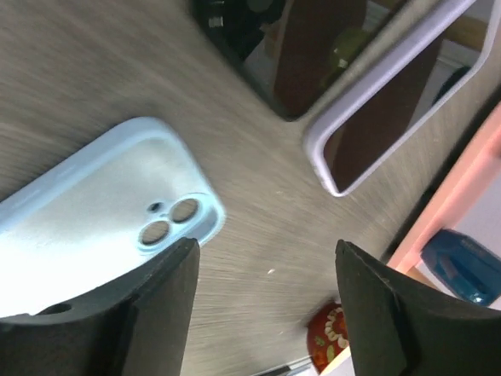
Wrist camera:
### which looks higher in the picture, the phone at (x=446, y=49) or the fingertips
the phone at (x=446, y=49)

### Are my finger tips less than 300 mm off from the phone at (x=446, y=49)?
yes

